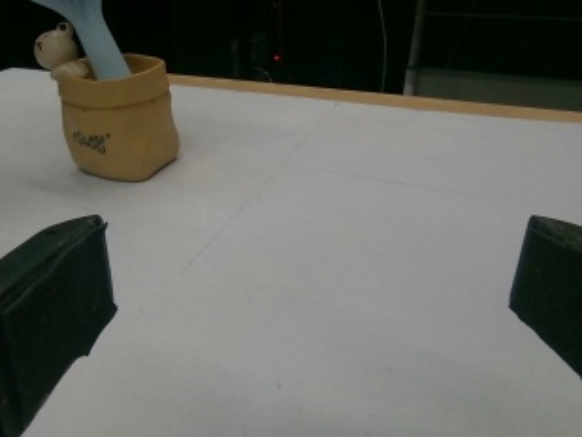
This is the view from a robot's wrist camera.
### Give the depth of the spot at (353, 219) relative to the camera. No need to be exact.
The depth of the spot at (353, 219) is 26 centimetres.

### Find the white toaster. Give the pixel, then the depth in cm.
This image doesn't seem to have a white toaster in it.

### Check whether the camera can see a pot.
yes

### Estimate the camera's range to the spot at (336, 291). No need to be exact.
The z-distance from the camera to the spot at (336, 291) is 21 centimetres.

